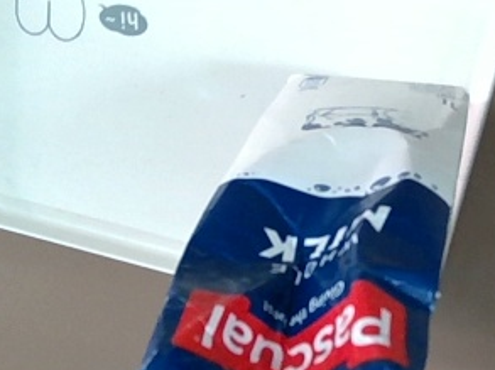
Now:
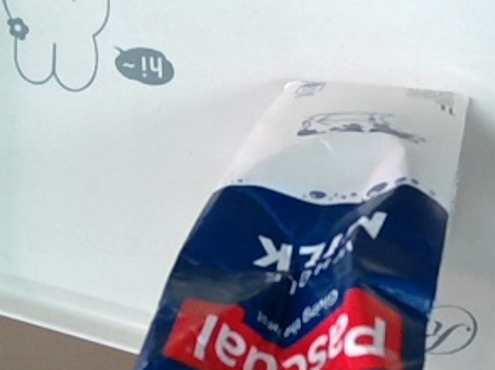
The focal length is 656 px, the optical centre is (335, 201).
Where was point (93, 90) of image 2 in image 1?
[81, 40]
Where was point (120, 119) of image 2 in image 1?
[104, 64]
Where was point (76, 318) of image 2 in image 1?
[69, 233]
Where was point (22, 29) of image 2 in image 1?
out of view
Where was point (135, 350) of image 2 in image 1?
[119, 258]
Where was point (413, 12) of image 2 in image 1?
out of view
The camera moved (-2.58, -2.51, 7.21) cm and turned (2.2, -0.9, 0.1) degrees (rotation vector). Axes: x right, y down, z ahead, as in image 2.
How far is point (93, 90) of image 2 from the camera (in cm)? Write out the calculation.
In image 1: (81, 40)
Lens distortion: small
Corrected for the turn = (81, 40) rotated by (-2.2, 0.9, -0.1) degrees = (95, 68)
Parallax in y = 68 - 90 = -22 px
Pixels from centre = 68 - 201 = -133 px
Depth = (focal length * move down - pixels from centre * move ahead) / parallax = (656 * (-2.51) - (-133) * 7.21) / (-22) = (-1646.56 - (-958.93)) / (-22) = -687.63 / (-22) = 31.3 cm
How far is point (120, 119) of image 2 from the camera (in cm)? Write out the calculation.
In image 1: (104, 64)
Lens distortion: small
Corrected for the turn = (104, 64) rotated by (-2.2, 0.9, -0.1) degrees = (117, 91)
Parallax in y = 91 - 119 = -28 px
Pixels from centre = 91 - 201 = -110 px
Depth = (focal length * move down - pixels from centre * move ahead) / parallax = (656 * (-2.51) - (-110) * 7.21) / (-28) = (-1646.56 - (-793.1)) / (-28) = -853.46 / (-28) = 30.5 cm
